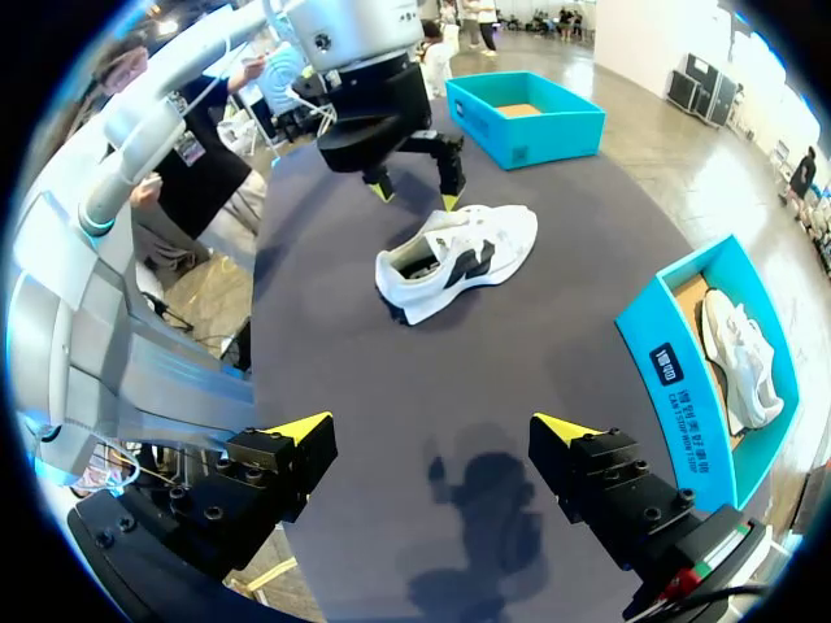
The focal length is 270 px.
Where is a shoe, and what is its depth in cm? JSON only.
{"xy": [453, 260], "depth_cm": 36.7}
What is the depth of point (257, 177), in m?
0.849
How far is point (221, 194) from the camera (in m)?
0.709
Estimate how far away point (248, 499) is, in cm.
4.6
